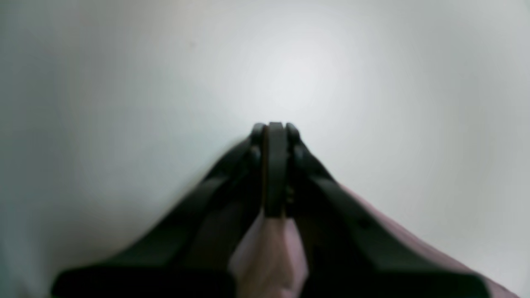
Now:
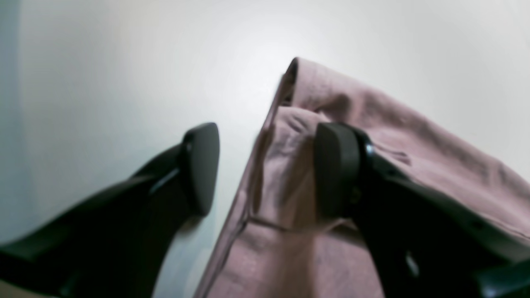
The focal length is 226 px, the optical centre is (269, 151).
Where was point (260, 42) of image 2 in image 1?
hidden
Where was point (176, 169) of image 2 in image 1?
on the gripper
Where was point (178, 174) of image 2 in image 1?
on the gripper
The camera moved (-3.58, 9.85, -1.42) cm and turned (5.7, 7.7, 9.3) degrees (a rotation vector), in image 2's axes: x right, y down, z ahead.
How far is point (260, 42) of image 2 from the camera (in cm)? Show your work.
Same point in image 1: hidden, so can't triangulate
Depth by eye ≈ 14.9 cm
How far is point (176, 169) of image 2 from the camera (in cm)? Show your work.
Same point in image 1: it moves with the camera, so can't triangulate
Depth by eye ≈ 7.8 cm
